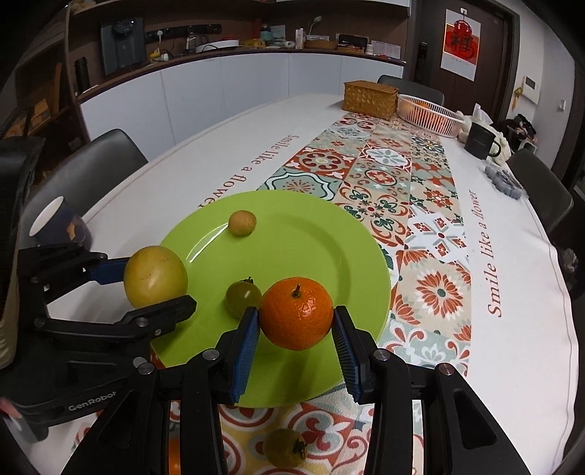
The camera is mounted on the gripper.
Q: What distance is the point at (161, 86) from the camera at?
A) 65.5cm B) 46.5cm
A: A) 65.5cm
Q: Tell me how far into the scene the point at (217, 160) sits, measured from the camera.
A) 65.5cm B) 20.1cm C) 118.3cm D) 36.2cm
A: D) 36.2cm
Q: Guess how far the point at (308, 384) is from the lens.
A) 7.4cm B) 12.8cm C) 4.2cm
A: B) 12.8cm
Q: What distance separates the point at (423, 106) from the camera?
A) 223.7cm B) 29.5cm C) 57.9cm D) 113.8cm
A: C) 57.9cm
Q: Tell me the distance from the camera to the point at (144, 295).
A) 11.6cm B) 22.4cm
A: A) 11.6cm
